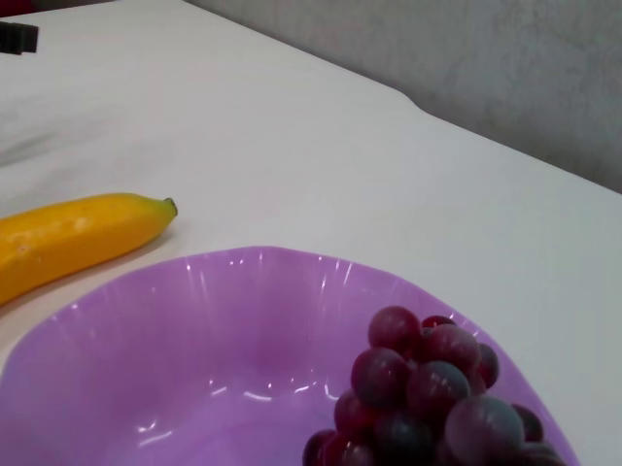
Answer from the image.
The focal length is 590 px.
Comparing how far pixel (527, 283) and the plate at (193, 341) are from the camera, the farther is pixel (527, 283).
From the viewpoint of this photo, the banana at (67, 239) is 32.4 centimeters away.
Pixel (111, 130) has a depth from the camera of 50.2 centimeters.
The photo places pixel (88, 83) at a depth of 57.8 centimeters.
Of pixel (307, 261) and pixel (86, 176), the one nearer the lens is pixel (307, 261).
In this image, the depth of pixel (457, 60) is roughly 60.3 centimeters.
